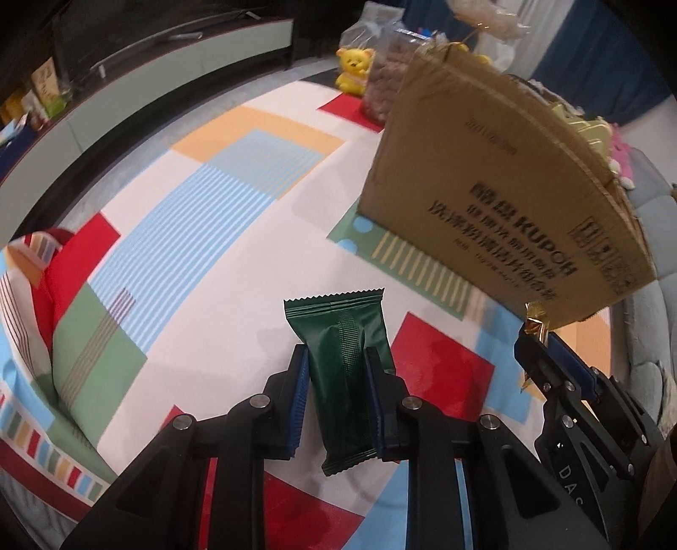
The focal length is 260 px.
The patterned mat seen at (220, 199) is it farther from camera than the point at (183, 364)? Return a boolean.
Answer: True
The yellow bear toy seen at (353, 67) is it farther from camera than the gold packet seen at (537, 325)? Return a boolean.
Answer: True
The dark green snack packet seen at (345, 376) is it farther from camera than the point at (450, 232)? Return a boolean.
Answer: False
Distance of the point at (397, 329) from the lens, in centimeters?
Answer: 19.0 centimeters.
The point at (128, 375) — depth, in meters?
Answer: 0.139 meters.
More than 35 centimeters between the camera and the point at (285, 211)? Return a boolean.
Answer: False
